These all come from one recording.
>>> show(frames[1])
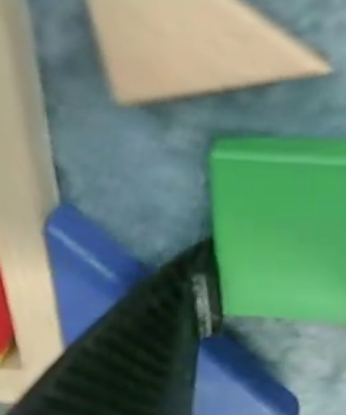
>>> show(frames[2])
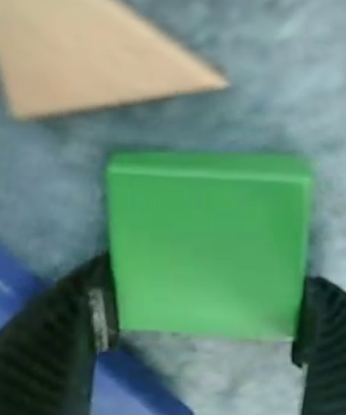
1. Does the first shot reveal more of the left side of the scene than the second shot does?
Yes
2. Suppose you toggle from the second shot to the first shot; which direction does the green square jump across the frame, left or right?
Right
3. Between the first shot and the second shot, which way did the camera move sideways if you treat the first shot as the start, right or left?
Right
